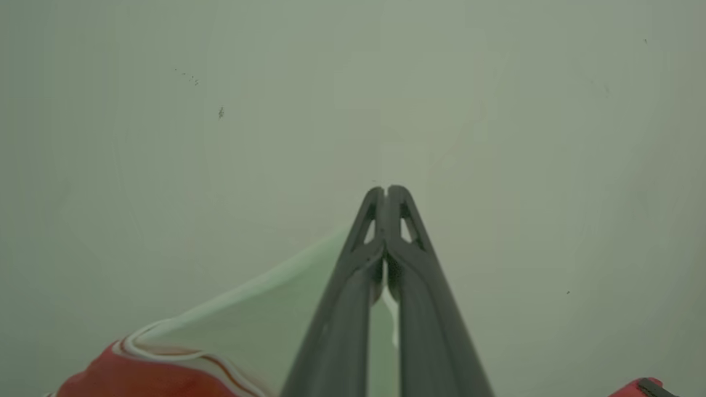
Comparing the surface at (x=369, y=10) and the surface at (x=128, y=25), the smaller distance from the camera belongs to the surface at (x=128, y=25).
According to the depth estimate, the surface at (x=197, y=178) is 32.9cm from the camera.
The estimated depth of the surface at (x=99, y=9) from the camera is 26.8cm.
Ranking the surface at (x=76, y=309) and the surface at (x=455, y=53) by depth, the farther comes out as the surface at (x=455, y=53).
